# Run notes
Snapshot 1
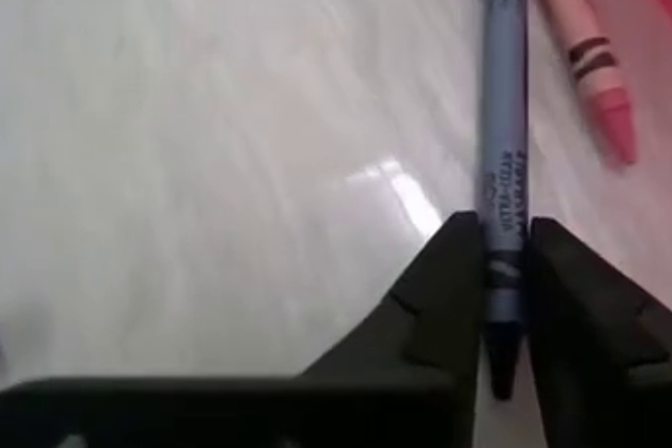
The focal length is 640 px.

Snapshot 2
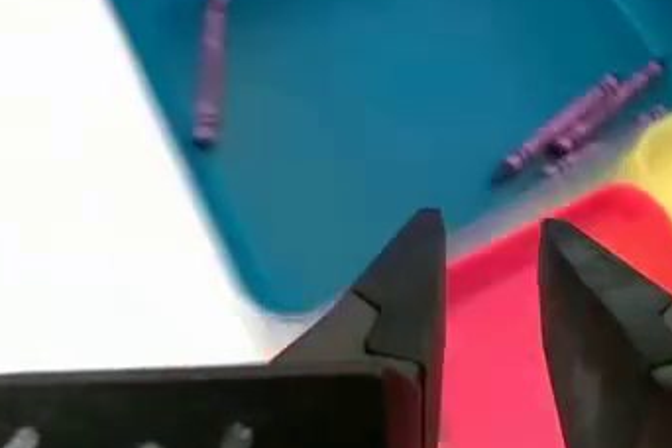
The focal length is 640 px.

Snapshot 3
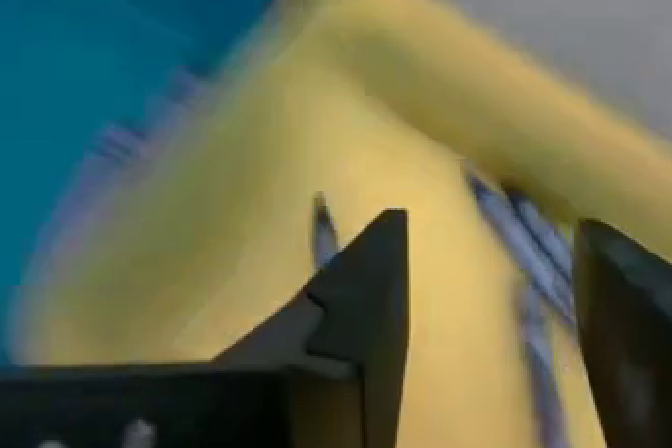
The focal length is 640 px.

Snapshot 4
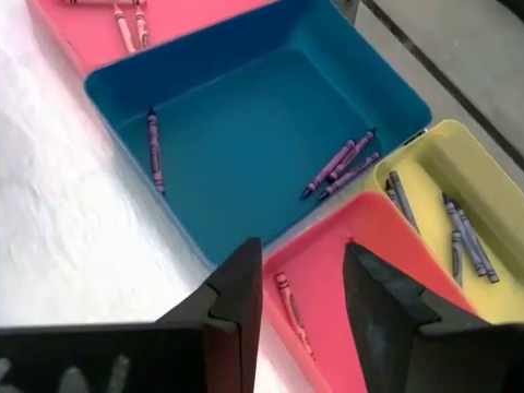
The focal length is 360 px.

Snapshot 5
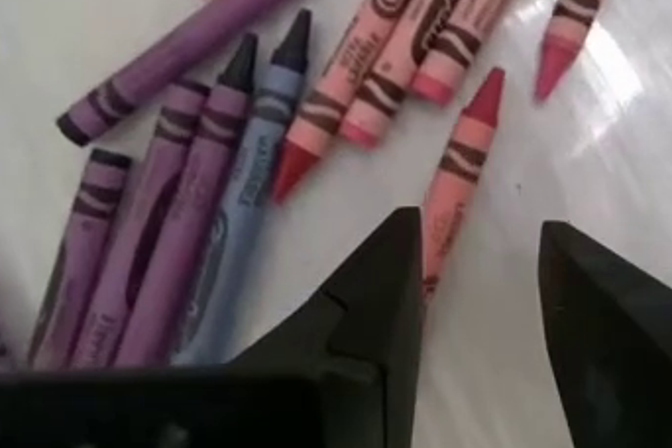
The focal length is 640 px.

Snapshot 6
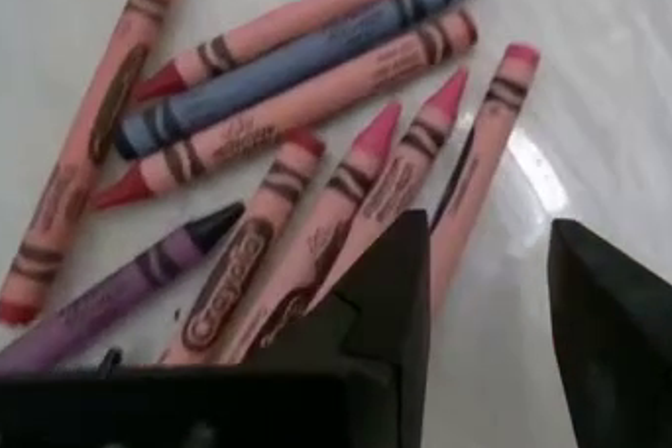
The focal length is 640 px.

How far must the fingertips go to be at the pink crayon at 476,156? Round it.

About 3 centimeters

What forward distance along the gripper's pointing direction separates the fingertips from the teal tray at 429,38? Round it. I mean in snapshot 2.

About 23 centimeters

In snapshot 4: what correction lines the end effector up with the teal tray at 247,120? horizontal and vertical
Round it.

Left 4 centimeters, up 0 centimeters

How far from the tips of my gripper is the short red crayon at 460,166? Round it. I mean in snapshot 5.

About 2 centimeters

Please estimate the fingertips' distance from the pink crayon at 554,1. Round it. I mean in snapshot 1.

About 4 centimeters

